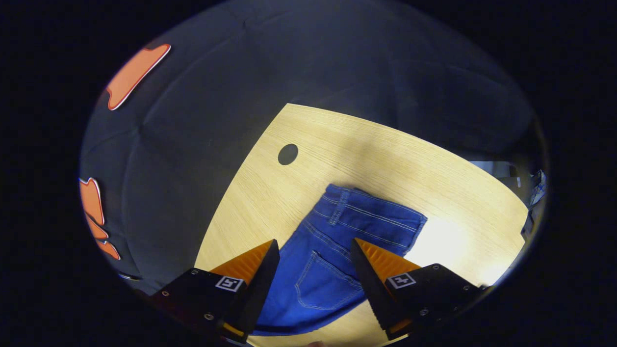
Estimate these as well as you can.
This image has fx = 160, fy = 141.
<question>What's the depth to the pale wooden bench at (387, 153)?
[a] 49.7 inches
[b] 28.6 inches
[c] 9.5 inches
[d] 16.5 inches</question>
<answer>c</answer>
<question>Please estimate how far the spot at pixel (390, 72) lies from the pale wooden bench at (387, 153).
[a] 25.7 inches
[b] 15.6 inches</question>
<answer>b</answer>
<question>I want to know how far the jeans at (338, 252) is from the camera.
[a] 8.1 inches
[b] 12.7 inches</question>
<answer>a</answer>
